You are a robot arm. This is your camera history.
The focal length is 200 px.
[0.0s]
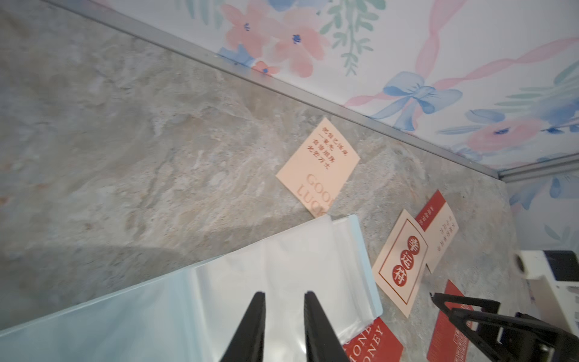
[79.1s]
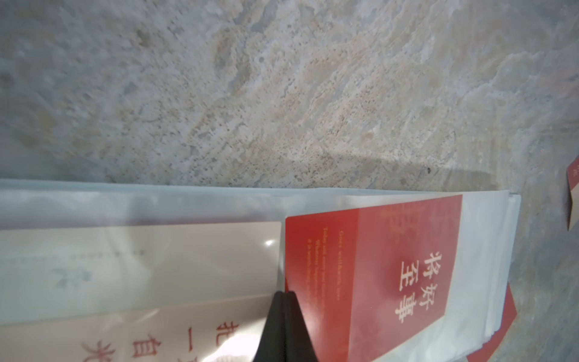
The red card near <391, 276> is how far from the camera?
12.8 centimeters
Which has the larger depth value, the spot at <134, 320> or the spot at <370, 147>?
the spot at <370, 147>
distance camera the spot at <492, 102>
18.2 centimeters
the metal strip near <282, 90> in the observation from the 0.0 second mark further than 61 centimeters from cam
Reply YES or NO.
NO
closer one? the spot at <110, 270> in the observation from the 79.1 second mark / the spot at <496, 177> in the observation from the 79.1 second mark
the spot at <110, 270> in the observation from the 79.1 second mark
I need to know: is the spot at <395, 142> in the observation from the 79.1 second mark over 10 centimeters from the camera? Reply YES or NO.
YES
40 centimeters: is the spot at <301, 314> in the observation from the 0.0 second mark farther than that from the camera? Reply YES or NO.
NO
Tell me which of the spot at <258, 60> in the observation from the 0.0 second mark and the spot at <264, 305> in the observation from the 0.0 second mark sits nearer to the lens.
the spot at <264, 305> in the observation from the 0.0 second mark
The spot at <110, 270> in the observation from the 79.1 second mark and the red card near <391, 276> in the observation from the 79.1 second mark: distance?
14.4 centimeters
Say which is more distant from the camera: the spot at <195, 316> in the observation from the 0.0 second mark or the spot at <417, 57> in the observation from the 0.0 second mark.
the spot at <417, 57> in the observation from the 0.0 second mark
